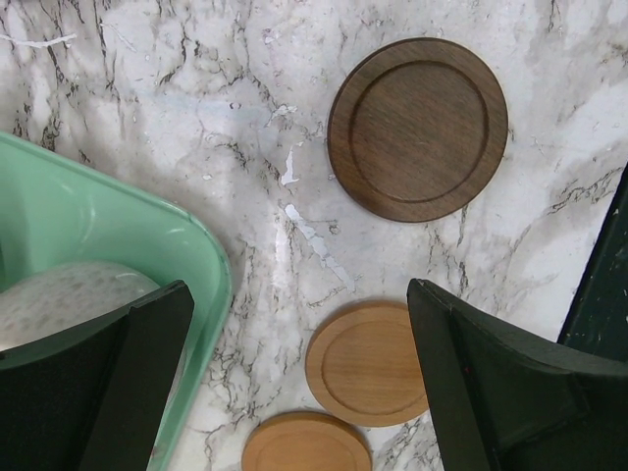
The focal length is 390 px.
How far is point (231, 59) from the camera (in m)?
0.19
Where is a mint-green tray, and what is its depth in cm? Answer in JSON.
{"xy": [66, 211], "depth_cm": 21.2}
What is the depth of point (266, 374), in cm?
24.7
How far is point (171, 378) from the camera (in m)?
0.13
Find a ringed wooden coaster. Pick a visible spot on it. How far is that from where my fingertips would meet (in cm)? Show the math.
Where the fingertips would meet: pixel (298, 288), depth ≈ 14.9 cm
Ringed wooden coaster: pixel (417, 128), depth ≈ 19.1 cm
Ahead = object depth − fingertip depth = 19.1 − 14.9 = 4.2 cm
Right of the fingertips ≈ 5.7 cm
Down from the fingertips ≈ -7.5 cm
Distance = √(ahead² + right² + down²) = √(4.2² + 5.7² + (-7.5)²) = 10.3 cm
